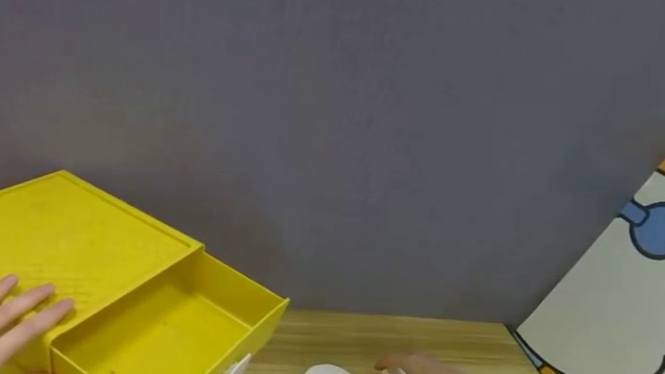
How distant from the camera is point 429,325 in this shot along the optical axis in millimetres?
797

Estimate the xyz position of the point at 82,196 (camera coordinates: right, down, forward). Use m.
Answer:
(-0.259, 0.010, 0.475)

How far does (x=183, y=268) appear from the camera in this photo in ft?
1.66

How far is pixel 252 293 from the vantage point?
456mm

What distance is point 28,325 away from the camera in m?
0.30

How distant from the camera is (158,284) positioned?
47.5 cm

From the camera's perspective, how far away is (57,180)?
1.610ft

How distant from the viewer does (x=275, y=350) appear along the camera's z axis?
0.65m

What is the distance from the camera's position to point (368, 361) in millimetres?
678

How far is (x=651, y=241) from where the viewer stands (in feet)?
2.20

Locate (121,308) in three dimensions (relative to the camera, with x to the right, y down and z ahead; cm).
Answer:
(-20.0, 12.8, 42.8)

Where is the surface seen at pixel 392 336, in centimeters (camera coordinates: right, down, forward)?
(9.3, 25.7, 74.9)
